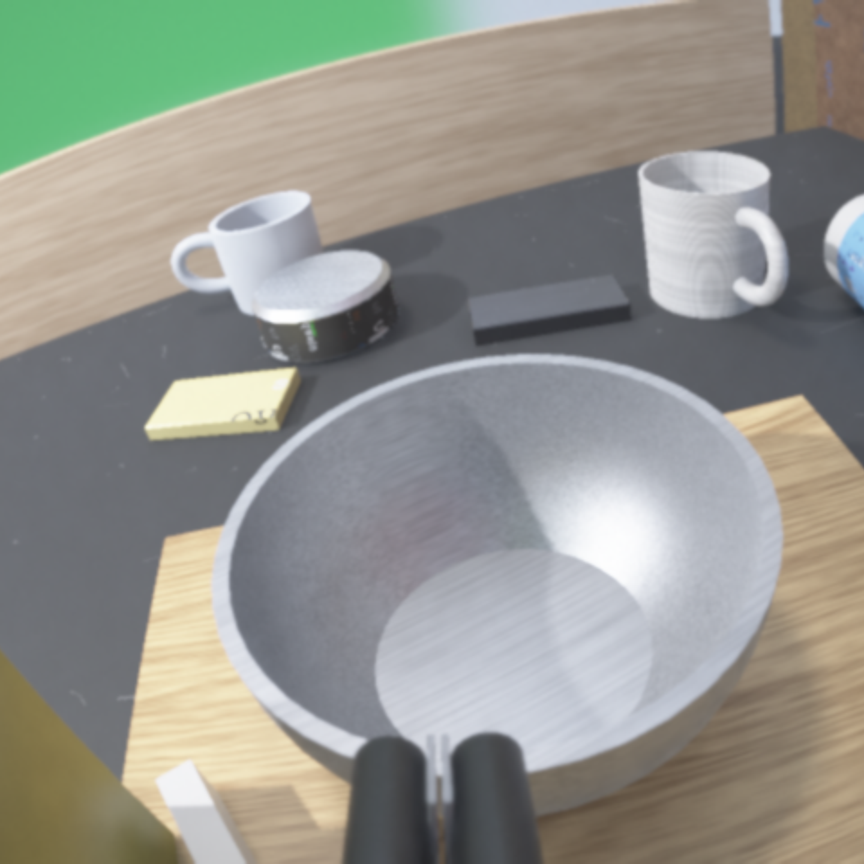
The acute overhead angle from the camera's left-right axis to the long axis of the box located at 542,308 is 2°.
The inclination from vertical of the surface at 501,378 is 1°.
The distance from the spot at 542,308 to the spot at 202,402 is 19 cm.
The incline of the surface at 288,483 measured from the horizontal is 88°.
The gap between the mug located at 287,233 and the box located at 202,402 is 9 cm.
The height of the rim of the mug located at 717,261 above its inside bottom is 7 cm.
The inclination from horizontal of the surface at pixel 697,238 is 88°.
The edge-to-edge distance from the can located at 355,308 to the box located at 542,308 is 4 cm.
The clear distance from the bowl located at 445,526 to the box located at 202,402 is 12 cm.
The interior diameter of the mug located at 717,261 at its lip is 7 cm.
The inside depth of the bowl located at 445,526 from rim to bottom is 6 cm.
